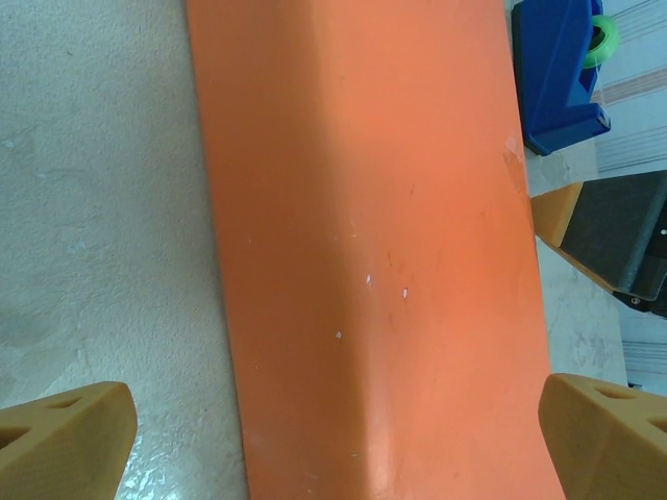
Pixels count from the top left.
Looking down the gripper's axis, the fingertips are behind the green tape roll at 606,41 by 35.1 cm.
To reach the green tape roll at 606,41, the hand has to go right.
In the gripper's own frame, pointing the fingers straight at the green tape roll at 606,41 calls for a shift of 25.3 cm right and 8.0 cm up.
